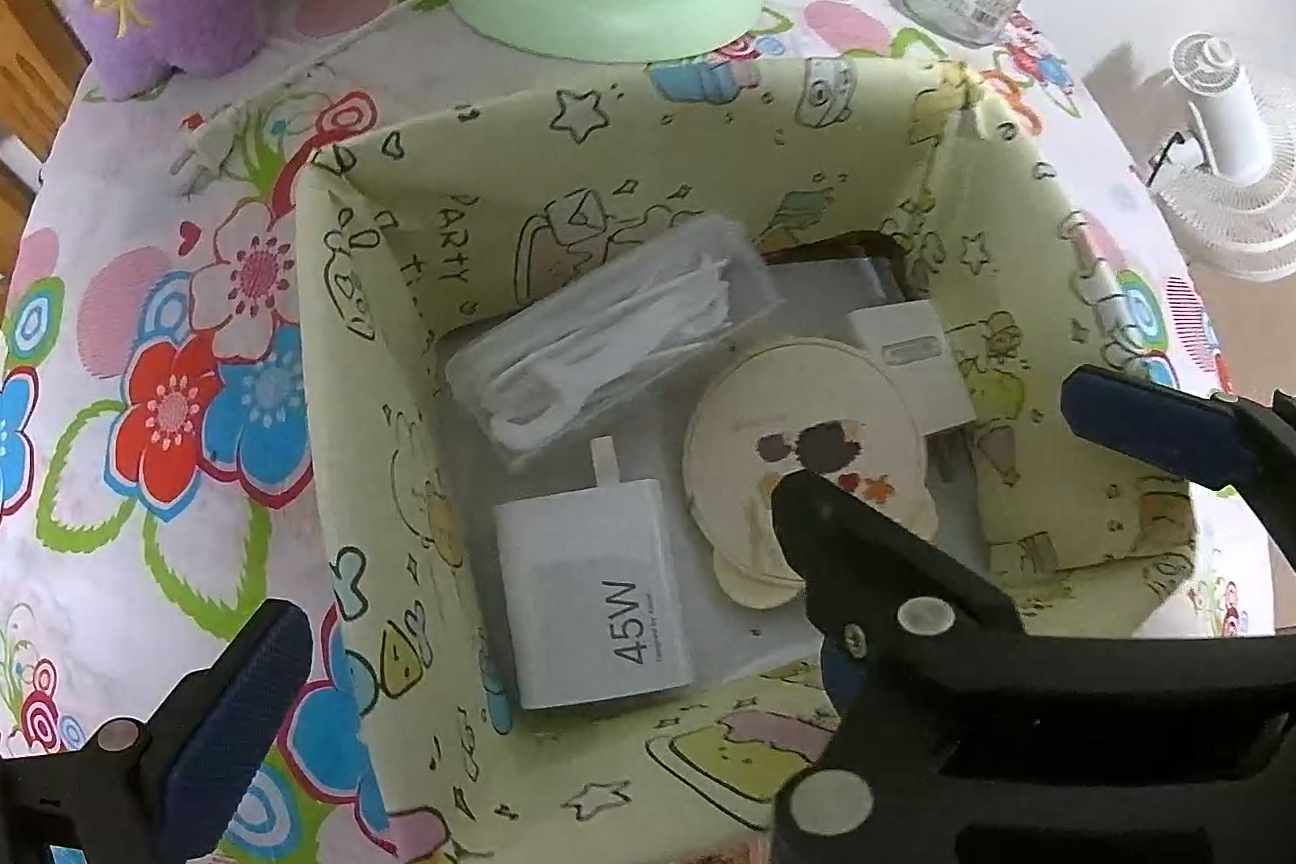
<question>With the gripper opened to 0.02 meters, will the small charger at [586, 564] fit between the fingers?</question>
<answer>No</answer>
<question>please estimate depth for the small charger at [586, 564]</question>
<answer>15.5 centimeters</answer>
